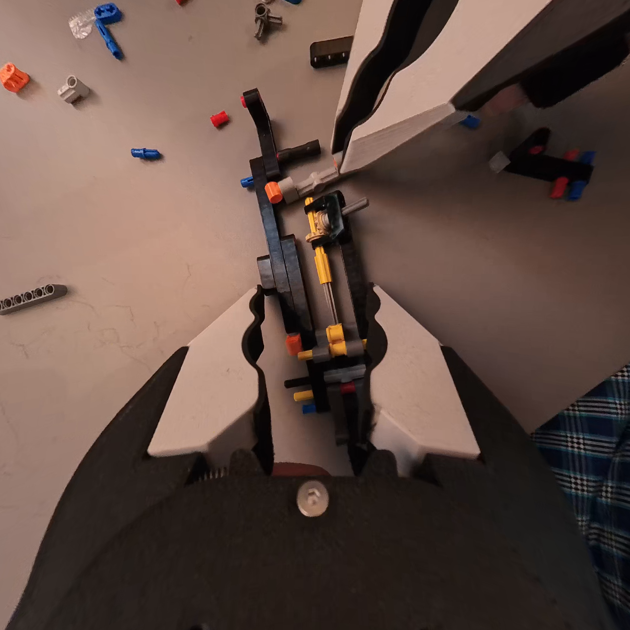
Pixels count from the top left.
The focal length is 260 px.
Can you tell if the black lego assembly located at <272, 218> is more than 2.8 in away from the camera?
Yes.
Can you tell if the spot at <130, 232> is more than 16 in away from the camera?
No.
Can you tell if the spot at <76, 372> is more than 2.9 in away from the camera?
Yes.
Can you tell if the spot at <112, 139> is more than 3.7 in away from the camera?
Yes.
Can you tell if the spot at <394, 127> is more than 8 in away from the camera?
No.
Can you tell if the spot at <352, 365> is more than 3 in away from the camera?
Yes.
